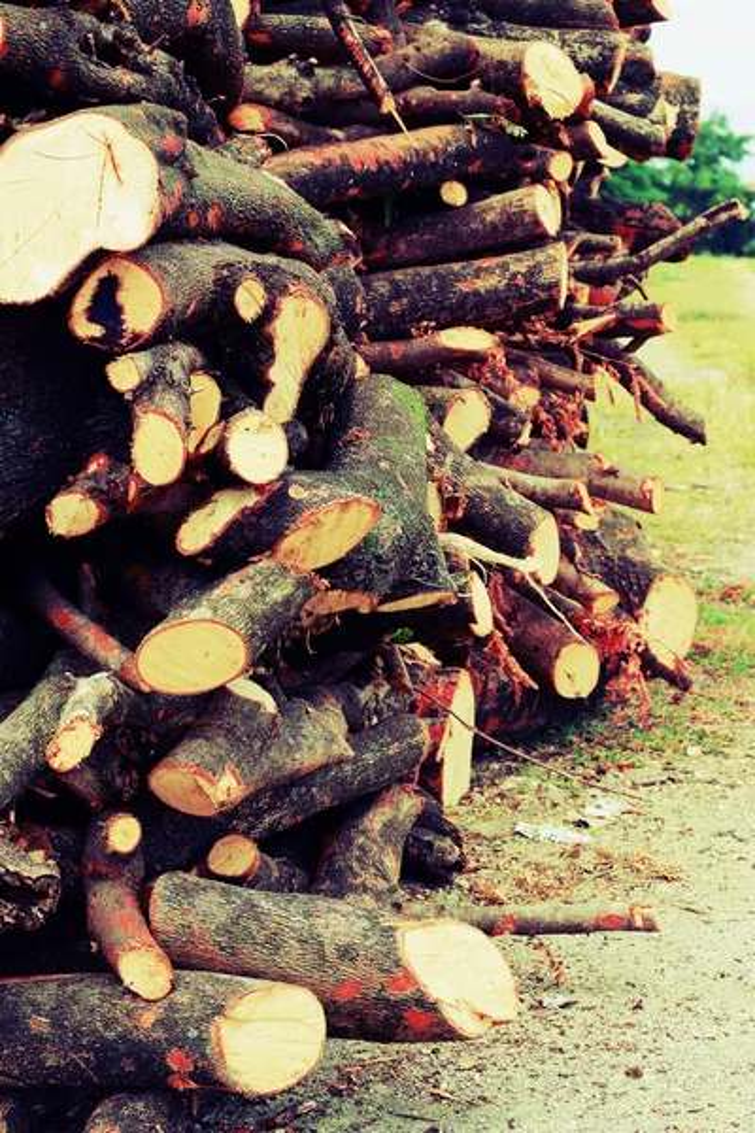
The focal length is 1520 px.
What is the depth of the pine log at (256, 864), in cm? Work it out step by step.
Opposite edges: (207, 852), (309, 883)
Actual span ≈ 31.3 cm
Span in pixels = sqrt((309 - 207)^2 + (883 - 852)^2) = 107 px
Distance from the camera = focal length * actual span / span in pixels = 1520 * 31.3 / 107 = 444.6 cm
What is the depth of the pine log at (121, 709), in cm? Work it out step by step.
Opposite edges: (53, 771), (182, 700)
Actual span ≈ 38.0 cm
Span in pixels = sqrt((182 - 53)^2 + (771 - 700)^2) = 147 px
Distance from the camera = focal length * actual span / span in pixels = 1520 * 38.0 / 147 = 392.9 cm
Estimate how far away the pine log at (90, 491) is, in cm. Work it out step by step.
Opposite edges: (129, 465), (60, 538)
Actual span ≈ 27.1 cm
Span in pixels = sqrt((129 - 60)^2 + (538 - 465)^2) = 100 px
Distance from the camera = focal length * actual span / span in pixels = 1520 * 27.1 / 100 = 411.9 cm
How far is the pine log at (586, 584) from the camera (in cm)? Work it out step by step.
Opposite edges: (557, 571), (615, 609)
Actual span ≈ 31.2 cm
Span in pixels = sqrt((615 - 557)^2 + (609 - 571)^2) = 69 px
Distance from the camera = focal length * actual span / span in pixels = 1520 * 31.2 / 69 = 687.3 cm
